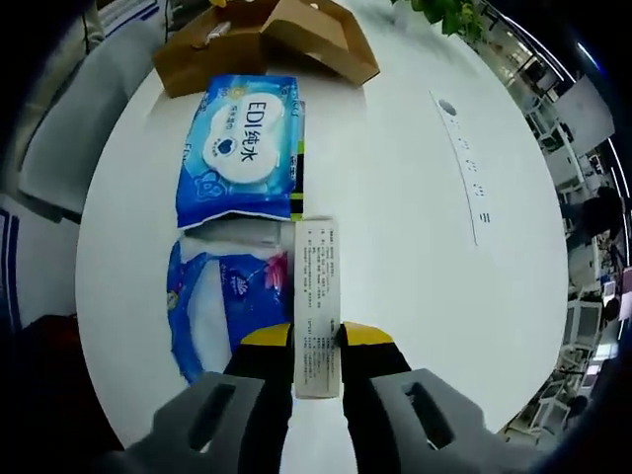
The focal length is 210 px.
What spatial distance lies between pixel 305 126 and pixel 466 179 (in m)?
0.235

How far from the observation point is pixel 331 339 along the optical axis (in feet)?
0.335

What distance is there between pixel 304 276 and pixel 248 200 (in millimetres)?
76

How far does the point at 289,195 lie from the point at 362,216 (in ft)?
0.261

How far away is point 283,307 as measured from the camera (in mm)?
140

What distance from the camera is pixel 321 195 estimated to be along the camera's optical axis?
202 millimetres

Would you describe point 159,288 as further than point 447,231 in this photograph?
No

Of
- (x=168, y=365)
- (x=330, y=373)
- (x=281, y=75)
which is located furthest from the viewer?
(x=281, y=75)

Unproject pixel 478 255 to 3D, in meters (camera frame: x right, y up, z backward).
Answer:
(0.213, -0.029, -0.213)

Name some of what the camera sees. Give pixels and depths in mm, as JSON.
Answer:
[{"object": "blue soft wipes pack", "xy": [242, 143], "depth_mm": 167}]

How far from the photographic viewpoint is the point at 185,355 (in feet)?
0.337

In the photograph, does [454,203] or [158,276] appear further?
[454,203]

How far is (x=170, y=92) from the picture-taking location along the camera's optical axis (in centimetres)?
19.8

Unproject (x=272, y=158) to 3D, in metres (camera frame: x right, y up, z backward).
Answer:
(-0.038, 0.064, -0.167)

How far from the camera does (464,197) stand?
0.750ft

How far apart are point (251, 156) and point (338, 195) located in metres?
0.092

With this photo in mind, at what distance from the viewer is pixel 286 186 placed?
0.162 m

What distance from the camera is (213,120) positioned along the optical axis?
170 mm
